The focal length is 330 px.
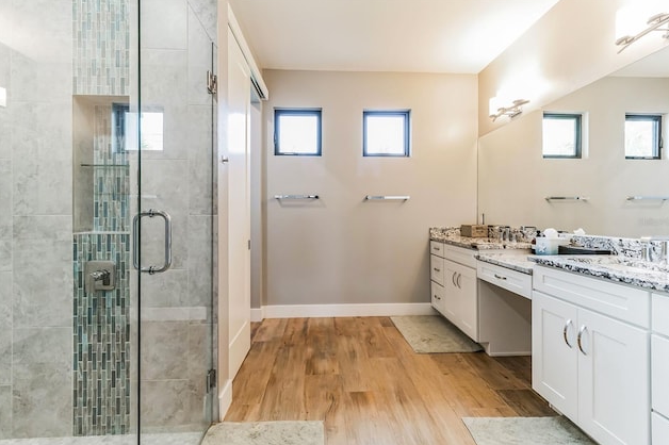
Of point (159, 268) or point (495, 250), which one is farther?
point (495, 250)

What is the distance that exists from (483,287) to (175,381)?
7.25ft

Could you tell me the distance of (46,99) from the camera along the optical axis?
1.57 m

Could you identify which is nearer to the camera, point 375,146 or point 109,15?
point 109,15

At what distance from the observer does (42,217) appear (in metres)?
1.54

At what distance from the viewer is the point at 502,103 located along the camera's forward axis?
10.4 ft

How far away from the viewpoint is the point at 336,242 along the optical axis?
3581 mm

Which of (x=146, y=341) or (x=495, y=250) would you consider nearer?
(x=146, y=341)

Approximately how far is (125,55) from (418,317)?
3.27 meters

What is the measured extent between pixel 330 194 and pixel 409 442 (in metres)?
2.43

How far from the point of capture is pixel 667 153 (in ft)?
5.62

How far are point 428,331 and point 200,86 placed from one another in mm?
2749

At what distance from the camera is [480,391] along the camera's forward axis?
208 centimetres

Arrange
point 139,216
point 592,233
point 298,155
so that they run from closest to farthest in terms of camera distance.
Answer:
1. point 139,216
2. point 592,233
3. point 298,155

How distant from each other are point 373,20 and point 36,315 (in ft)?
9.68

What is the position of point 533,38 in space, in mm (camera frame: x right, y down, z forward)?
(1705, -1577, 2805)

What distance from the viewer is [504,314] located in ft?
8.55

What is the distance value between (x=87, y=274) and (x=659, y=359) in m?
2.37

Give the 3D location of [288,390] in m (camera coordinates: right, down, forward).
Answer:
(-0.30, 1.08, 2.11)

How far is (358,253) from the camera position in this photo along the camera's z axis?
3596mm

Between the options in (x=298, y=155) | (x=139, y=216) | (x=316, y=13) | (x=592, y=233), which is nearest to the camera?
(x=139, y=216)

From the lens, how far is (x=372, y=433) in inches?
66.3

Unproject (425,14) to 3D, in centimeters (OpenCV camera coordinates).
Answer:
(72, -166, 260)
